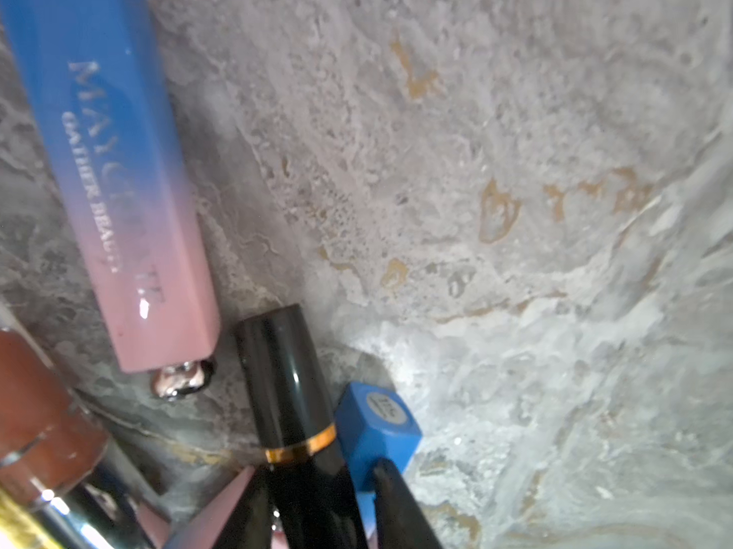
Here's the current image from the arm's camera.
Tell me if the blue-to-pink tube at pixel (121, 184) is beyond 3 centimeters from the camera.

Yes

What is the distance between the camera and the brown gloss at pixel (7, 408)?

About 6.4 centimeters from the camera.

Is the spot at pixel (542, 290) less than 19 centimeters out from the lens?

Yes

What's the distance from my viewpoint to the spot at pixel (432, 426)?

About 11.9 centimeters.

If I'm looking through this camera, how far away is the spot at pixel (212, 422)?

Maybe 9.5 centimeters.

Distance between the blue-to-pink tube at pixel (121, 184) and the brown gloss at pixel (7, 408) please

roughly 5.5 centimeters

